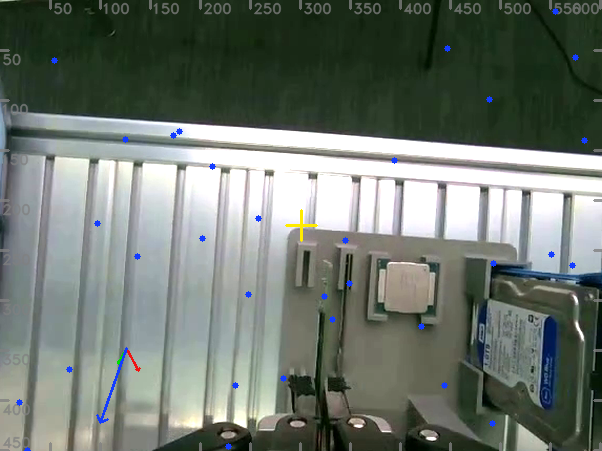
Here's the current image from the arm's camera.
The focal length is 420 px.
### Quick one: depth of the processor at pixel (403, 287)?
35.6 cm.

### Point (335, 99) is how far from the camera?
124.2 cm.

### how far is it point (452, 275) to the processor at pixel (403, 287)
5.1 cm.

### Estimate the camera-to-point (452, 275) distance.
37.2 cm.

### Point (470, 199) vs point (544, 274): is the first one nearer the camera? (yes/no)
No.

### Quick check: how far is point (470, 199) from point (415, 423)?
20.7 cm.

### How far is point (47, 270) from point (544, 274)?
40.4 cm.

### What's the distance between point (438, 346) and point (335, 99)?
100.1 cm.

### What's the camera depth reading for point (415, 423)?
35.7 cm.

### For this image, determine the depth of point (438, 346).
36.8 cm.

